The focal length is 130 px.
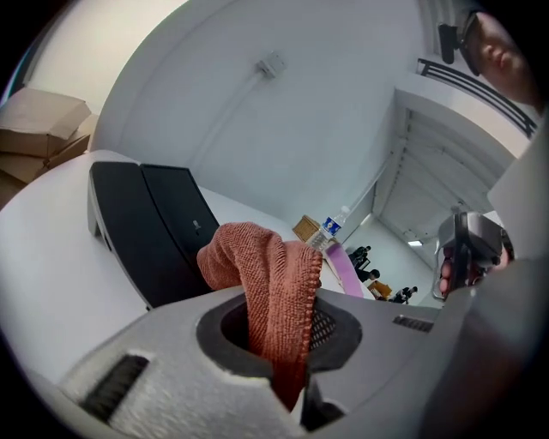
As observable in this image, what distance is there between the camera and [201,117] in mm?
314

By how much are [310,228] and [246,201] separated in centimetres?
33.6

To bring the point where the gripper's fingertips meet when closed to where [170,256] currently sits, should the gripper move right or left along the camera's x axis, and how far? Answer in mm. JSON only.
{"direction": "left", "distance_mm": 90}

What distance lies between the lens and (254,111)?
389mm

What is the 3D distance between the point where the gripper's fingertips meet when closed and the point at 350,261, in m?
0.46

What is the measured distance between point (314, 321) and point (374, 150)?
65.40 inches

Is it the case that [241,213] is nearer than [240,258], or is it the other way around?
[240,258]

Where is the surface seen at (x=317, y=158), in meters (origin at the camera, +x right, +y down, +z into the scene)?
(0.262, -0.369, 0.720)

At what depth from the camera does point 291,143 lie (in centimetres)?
56.1

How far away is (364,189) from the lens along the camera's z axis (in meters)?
1.63

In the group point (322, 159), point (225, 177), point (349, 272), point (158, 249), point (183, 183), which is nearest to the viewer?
point (158, 249)

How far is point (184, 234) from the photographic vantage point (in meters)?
0.11

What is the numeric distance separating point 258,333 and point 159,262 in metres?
0.09

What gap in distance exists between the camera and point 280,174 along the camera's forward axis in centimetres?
64.9

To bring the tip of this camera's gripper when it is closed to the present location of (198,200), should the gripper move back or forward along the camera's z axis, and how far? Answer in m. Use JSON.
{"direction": "forward", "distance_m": 0.036}

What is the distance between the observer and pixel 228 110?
0.34 metres

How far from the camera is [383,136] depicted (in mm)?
1021

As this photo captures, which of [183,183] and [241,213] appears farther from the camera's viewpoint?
[241,213]

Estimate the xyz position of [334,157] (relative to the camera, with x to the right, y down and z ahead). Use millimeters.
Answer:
(422, -430, 805)

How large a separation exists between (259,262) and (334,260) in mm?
499

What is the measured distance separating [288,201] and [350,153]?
65.0cm

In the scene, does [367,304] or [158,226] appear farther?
[158,226]

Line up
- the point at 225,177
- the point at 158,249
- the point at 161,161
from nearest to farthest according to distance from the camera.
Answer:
the point at 158,249
the point at 161,161
the point at 225,177

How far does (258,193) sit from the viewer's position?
2.134ft

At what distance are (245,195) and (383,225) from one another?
206.24 inches

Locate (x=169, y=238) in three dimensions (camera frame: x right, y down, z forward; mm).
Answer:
(-88, 17, 90)

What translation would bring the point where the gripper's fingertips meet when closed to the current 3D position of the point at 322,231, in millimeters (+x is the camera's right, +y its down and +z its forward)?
(166, -9, 345)
